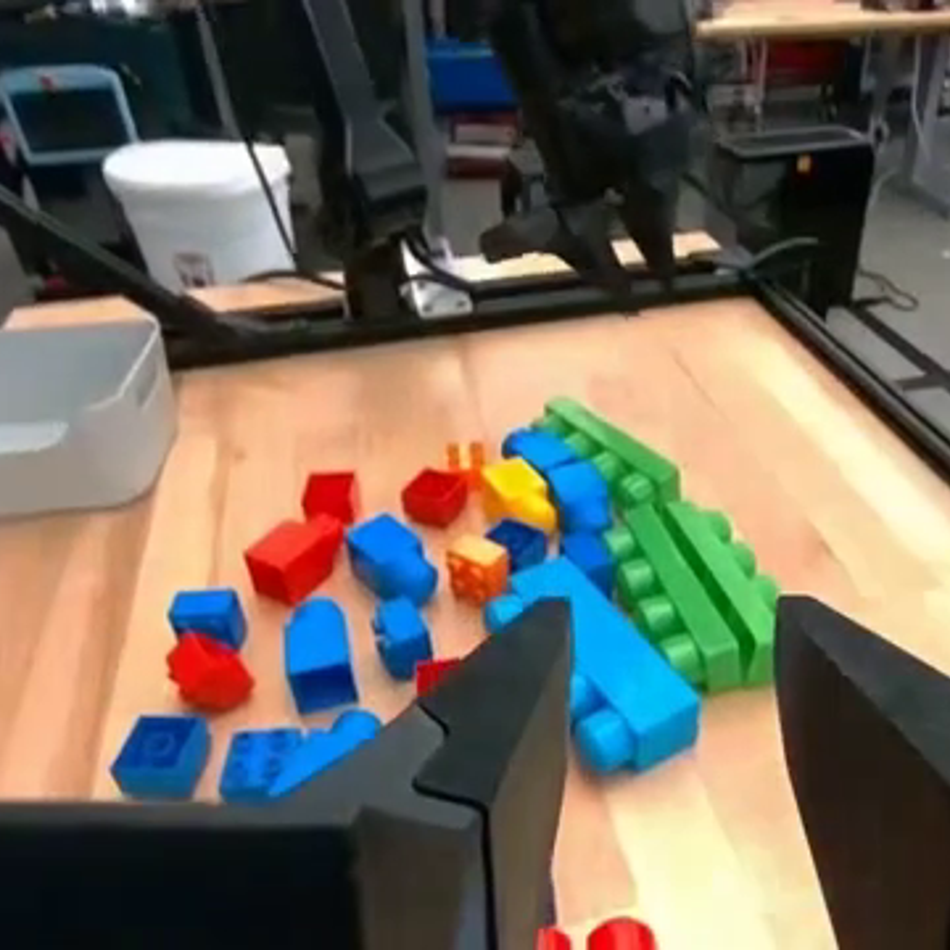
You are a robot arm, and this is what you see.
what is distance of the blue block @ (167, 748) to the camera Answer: Estimated at 40.1 cm.
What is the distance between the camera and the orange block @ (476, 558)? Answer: 49.1 cm.
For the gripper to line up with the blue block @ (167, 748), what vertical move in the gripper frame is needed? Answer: I'd say 20.4 cm down.
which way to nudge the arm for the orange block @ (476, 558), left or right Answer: It's left for the orange block @ (476, 558).
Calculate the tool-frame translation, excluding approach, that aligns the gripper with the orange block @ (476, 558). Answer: Shift 7.6 cm left and 15.9 cm down.
